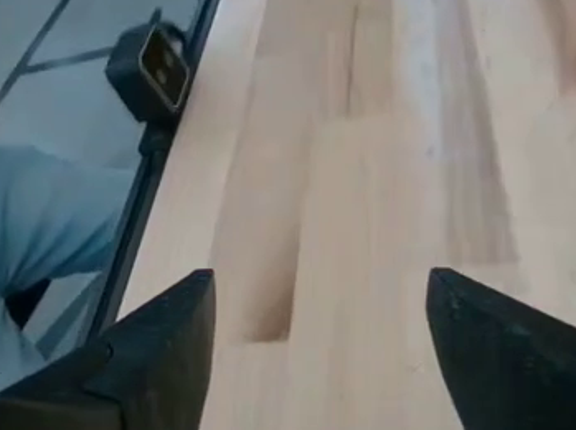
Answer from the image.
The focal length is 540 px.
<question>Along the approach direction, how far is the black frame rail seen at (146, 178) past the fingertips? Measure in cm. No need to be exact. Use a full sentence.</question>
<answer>The remaining forward travel before the fingers are even with the black frame rail seen at (146, 178) is 22 centimetres.</answer>
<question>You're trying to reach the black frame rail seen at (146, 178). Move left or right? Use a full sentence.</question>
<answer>From the hand's current position, the black frame rail seen at (146, 178) is to the left.</answer>
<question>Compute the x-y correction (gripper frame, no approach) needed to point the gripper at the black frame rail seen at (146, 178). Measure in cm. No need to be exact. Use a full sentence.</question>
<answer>The sideways and vertical offset from the gripper's axis to the black frame rail seen at (146, 178) is 9 centimetres to the left and 5 centimetres down.</answer>
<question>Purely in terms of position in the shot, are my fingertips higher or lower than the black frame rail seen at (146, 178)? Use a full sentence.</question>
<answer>In the shot, the fingertips appear lower than the black frame rail seen at (146, 178).</answer>
